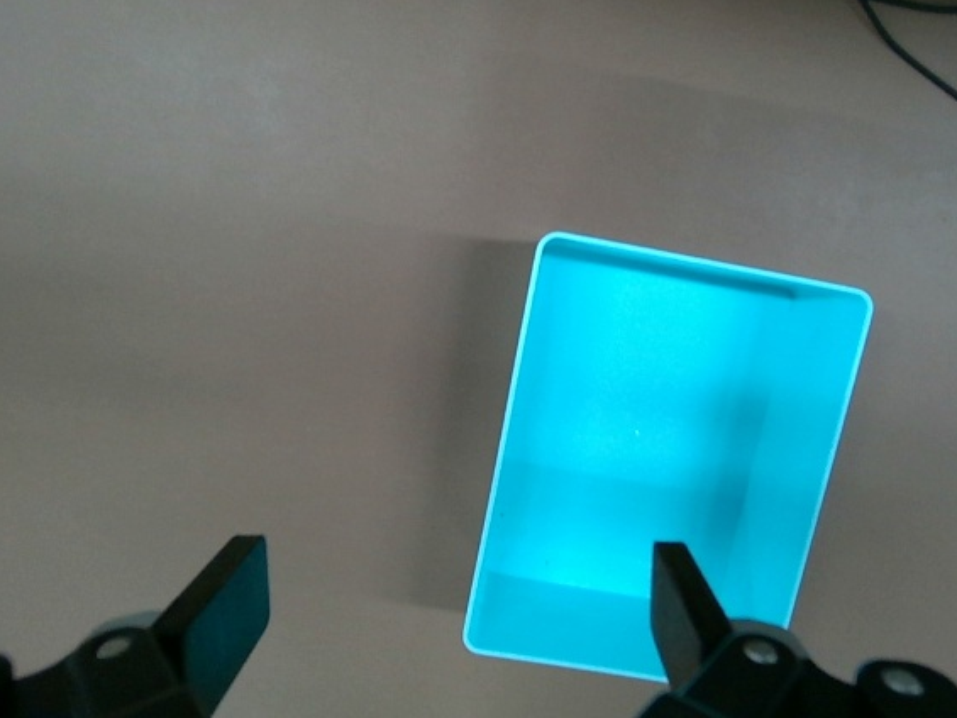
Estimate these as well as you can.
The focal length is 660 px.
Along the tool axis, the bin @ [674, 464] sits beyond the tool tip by sixteen inches.
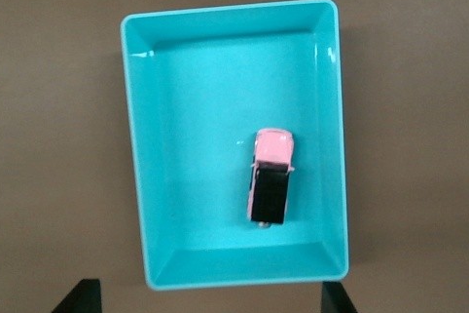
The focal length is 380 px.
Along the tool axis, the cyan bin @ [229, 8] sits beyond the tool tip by eleven inches.
